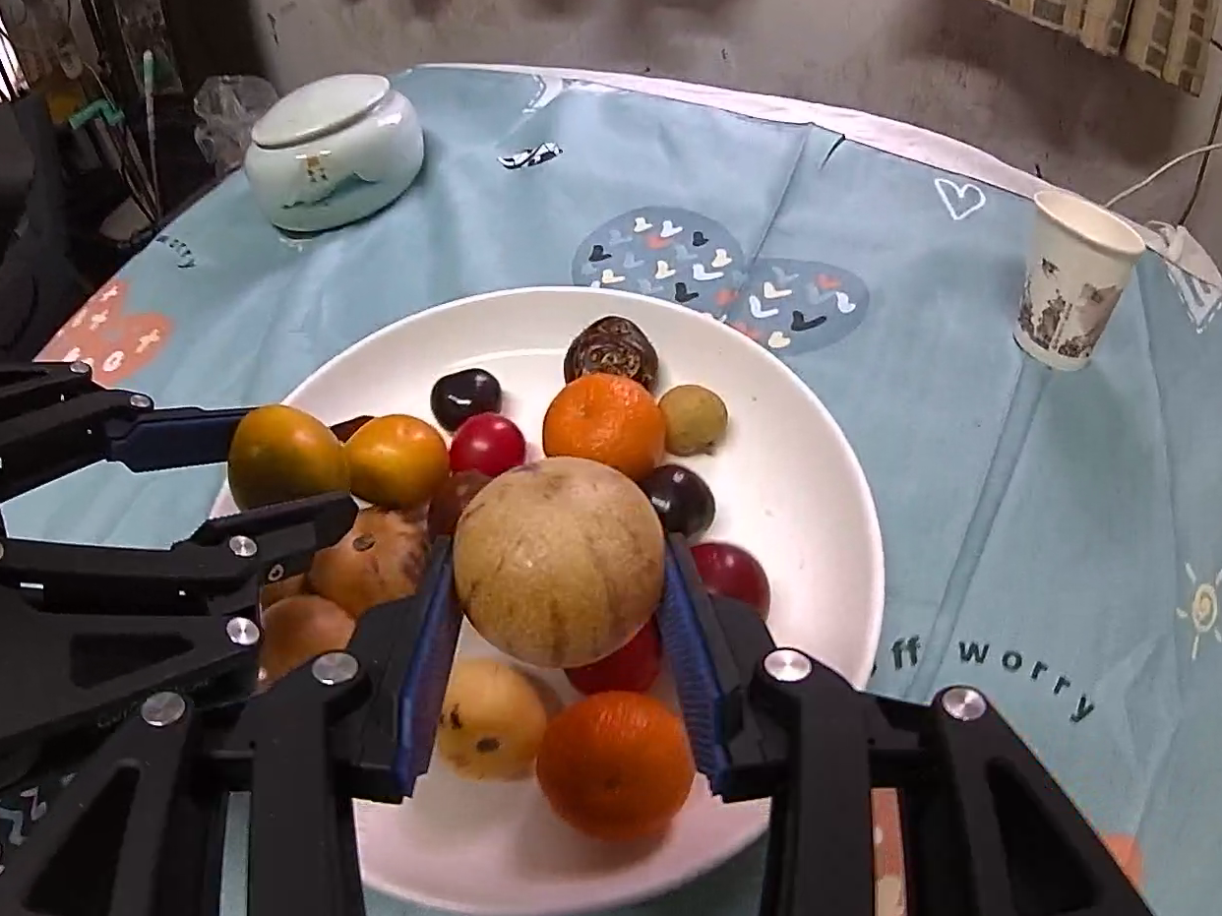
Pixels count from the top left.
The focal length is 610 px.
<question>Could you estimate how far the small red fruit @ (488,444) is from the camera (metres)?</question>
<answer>0.229 m.</answer>
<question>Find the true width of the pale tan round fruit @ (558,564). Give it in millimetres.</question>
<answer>39 mm.</answer>
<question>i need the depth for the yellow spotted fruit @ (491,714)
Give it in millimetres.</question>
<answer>153 mm.</answer>
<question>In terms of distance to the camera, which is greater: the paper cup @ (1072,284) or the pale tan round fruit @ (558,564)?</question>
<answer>The paper cup.</answer>
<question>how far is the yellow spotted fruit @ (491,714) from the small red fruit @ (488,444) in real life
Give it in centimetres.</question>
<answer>10.5 cm.</answer>
